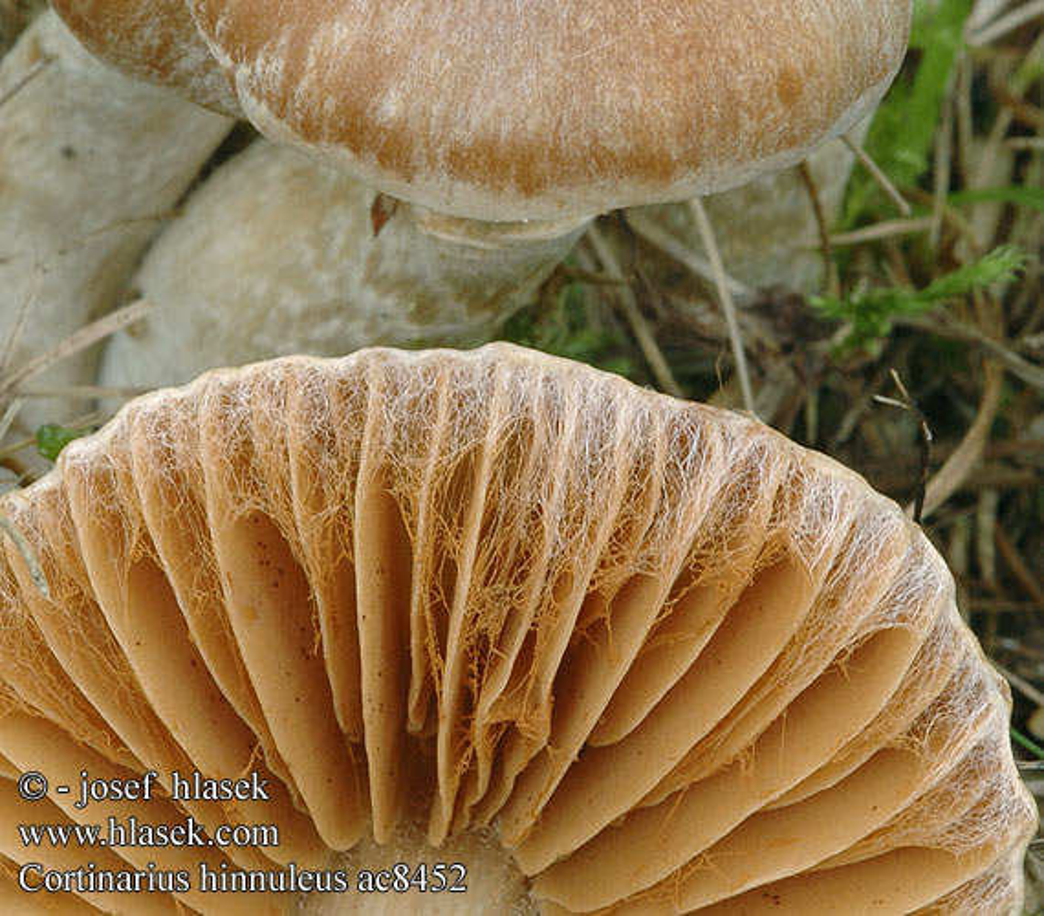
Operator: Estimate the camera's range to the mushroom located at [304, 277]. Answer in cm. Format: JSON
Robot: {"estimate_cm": 10}
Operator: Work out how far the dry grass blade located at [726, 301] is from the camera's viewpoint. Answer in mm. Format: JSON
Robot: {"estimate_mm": 108}
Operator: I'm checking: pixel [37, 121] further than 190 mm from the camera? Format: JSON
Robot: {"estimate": false}
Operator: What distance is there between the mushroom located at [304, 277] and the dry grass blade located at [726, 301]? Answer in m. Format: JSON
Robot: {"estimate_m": 0.02}
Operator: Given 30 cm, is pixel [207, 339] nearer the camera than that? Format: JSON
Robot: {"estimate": true}
